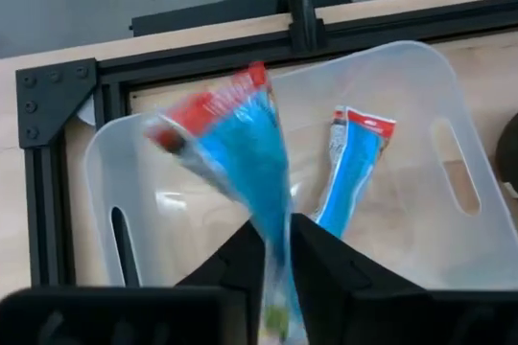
TCP lateral offset to the black frame rail @ (55,86) = left by 16 cm
lens-to-black frame rail @ (55,86) distance = 23 cm
wrist-cam vertical offset from the gripper axis to the black frame rail @ (55,86) = up by 4 cm
